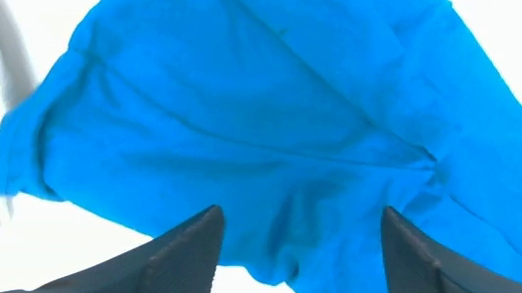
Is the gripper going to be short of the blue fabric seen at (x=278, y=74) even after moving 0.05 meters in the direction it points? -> Yes
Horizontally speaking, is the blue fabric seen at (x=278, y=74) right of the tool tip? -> No
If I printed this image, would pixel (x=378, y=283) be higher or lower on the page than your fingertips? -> Lower
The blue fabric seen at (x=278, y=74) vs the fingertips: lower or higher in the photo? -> Higher
